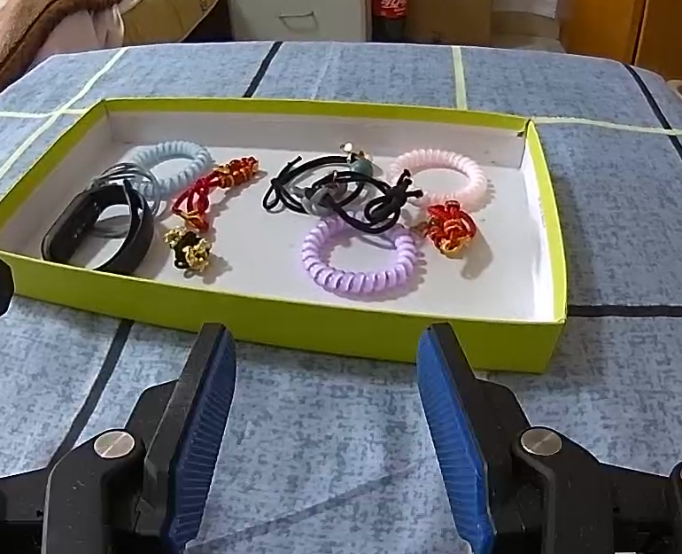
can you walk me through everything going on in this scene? a shallow box with a yellow-green rim and white inside sits on a blue-grey cloth with dark and pale lines. it holds coiled bands in light blue, pink and purple, plus black cords, red and gold knotted pieces and a black band. two gripper fingers with blue ridged pads reach in from the bottom, and there's some furniture and a red-labelled bottle behind.
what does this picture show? a robot gripper in front of a shallow open box of hair ties, cords and small knotted trinkets on a patterned cloth.
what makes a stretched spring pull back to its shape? its elastic force
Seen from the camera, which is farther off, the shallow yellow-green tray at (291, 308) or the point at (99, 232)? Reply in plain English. Of the shallow yellow-green tray at (291, 308) and the point at (99, 232), the one farther from the camera is the point at (99, 232).
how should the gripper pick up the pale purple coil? pinch its rim gently
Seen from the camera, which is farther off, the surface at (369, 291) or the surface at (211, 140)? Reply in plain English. Between the surface at (369, 291) and the surface at (211, 140), the object deeper in the scene is the surface at (211, 140).
